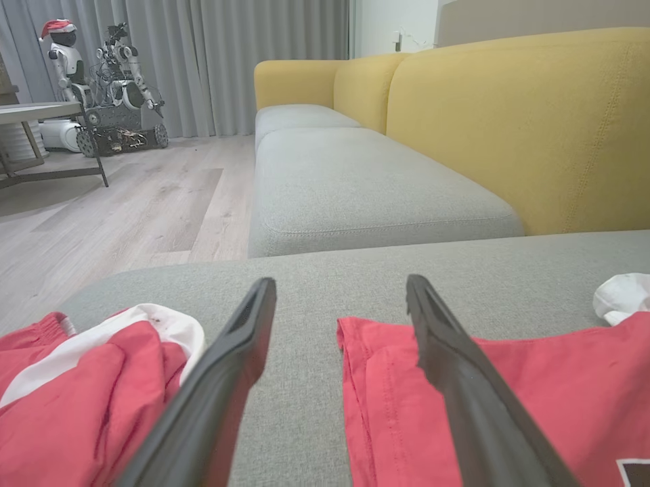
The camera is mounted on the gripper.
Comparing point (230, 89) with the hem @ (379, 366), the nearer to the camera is the hem @ (379, 366).
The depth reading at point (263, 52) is 3297mm.
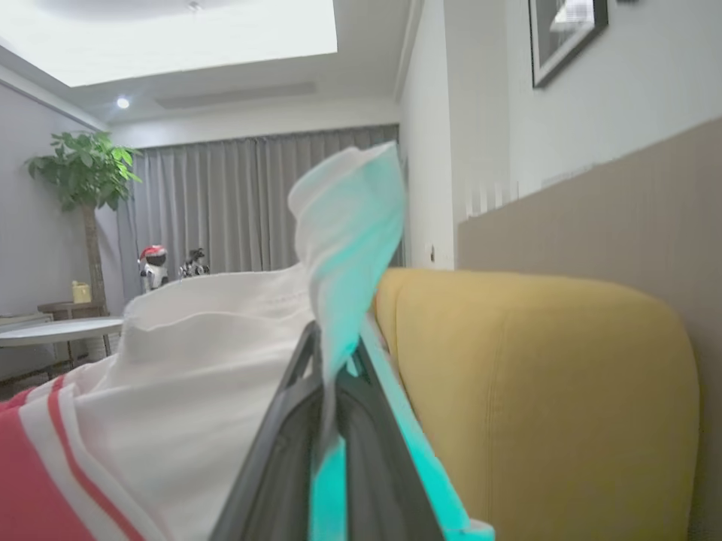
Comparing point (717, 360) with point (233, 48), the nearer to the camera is point (717, 360).
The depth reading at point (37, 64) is 2671mm.
